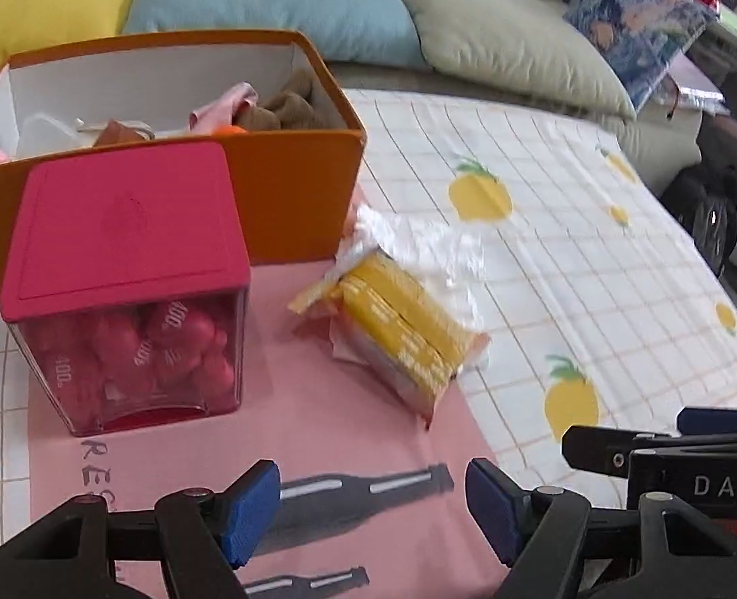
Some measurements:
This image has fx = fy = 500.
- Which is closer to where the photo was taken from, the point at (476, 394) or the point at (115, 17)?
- the point at (476, 394)
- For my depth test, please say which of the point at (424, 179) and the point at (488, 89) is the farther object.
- the point at (488, 89)
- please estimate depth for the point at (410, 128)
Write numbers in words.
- fifty-six centimetres
